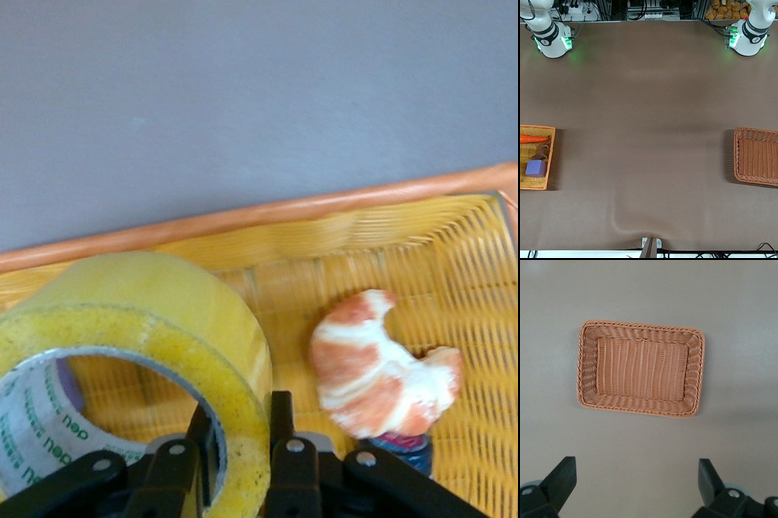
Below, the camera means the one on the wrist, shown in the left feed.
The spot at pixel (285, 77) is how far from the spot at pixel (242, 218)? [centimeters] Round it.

12

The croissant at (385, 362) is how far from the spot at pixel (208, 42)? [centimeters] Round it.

23

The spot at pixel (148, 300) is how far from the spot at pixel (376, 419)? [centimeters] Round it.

18

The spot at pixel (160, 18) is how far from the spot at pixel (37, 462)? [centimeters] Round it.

26

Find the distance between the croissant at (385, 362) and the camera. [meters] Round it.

0.25

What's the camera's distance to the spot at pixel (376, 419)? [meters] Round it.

0.24

